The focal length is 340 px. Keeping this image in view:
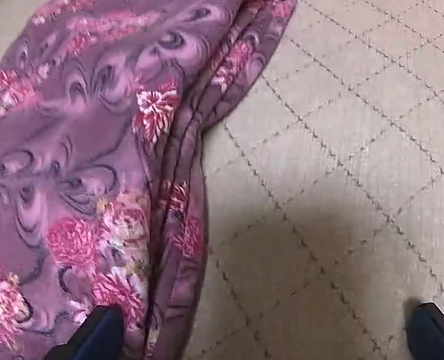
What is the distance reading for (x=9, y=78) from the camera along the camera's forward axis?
205mm

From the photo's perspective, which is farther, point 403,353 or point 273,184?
point 273,184

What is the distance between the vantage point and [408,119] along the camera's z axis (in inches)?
6.11

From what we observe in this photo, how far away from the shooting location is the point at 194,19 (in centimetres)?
17.9

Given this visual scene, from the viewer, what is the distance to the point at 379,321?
112 millimetres

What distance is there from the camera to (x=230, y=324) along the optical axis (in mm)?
128

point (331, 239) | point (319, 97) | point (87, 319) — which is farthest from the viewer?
point (319, 97)

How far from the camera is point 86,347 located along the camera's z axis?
8.5 centimetres

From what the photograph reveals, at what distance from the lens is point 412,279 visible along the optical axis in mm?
116

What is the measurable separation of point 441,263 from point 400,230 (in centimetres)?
2.2

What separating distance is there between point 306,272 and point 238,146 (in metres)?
0.074

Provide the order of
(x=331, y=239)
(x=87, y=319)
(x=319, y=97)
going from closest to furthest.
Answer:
(x=87, y=319), (x=331, y=239), (x=319, y=97)

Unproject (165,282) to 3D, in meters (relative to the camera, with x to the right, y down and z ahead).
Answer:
(-0.023, 0.040, 0.128)

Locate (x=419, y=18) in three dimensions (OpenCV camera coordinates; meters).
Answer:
(0.136, -0.120, 0.195)

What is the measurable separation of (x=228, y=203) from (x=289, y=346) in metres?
0.070

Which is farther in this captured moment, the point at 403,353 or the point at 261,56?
the point at 261,56

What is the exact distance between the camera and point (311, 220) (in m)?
0.143

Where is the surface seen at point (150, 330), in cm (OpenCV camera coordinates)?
(-2.8, 5.5, 11.7)

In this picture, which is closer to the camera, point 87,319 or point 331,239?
point 87,319

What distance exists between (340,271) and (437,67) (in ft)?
0.462

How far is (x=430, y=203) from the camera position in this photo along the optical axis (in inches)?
5.14

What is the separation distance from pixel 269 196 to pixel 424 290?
7.9 cm
